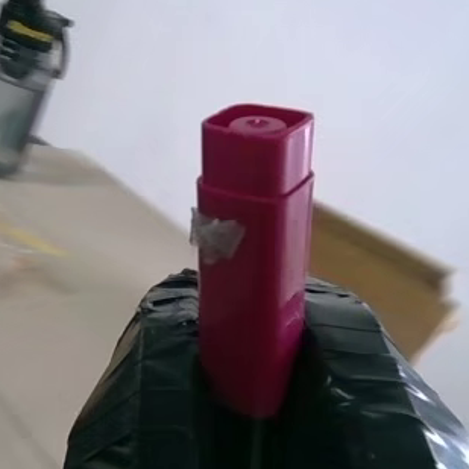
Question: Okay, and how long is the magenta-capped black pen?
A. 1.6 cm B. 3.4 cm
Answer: B

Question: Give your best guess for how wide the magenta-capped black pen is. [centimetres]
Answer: 1.2 cm.

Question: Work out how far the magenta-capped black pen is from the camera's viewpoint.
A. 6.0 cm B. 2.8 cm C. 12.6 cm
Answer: A

